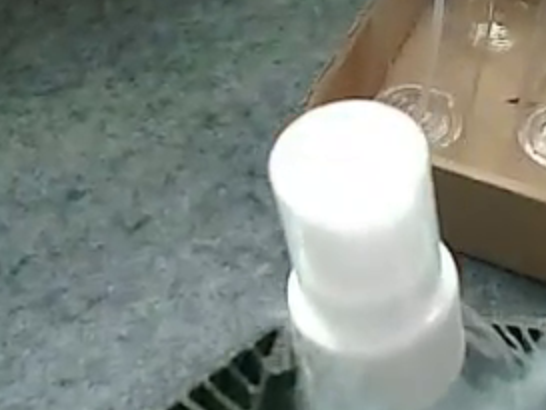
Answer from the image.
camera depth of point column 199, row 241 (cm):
31.9
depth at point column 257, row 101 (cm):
36.5
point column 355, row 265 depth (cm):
10.3
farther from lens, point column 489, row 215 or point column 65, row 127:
point column 65, row 127
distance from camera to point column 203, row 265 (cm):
31.2
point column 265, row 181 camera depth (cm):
33.7
